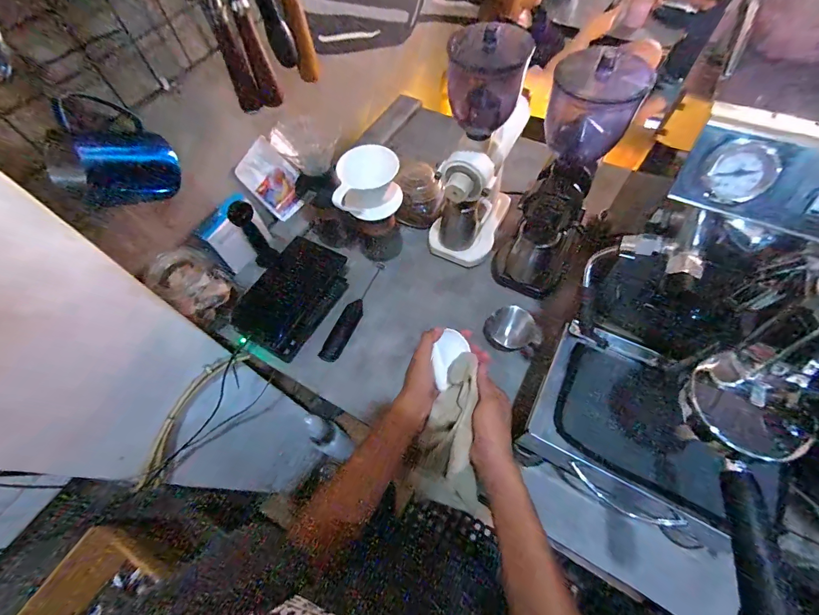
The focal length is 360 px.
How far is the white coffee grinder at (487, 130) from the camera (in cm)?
60.1
